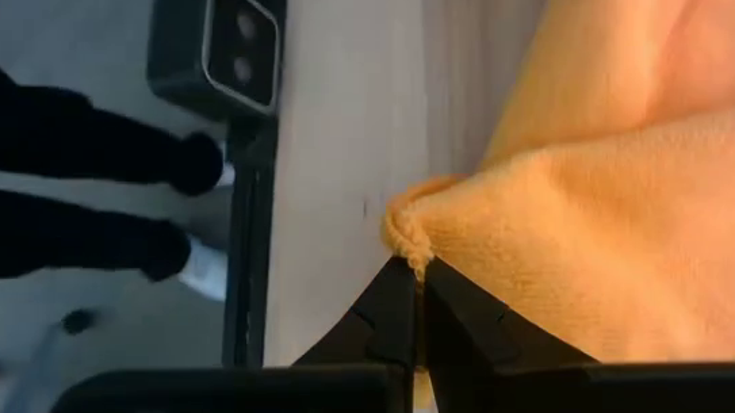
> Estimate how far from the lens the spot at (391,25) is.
Roughly 19 cm.
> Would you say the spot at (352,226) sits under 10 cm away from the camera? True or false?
False
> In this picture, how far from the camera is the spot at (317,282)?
It's 18 cm away.
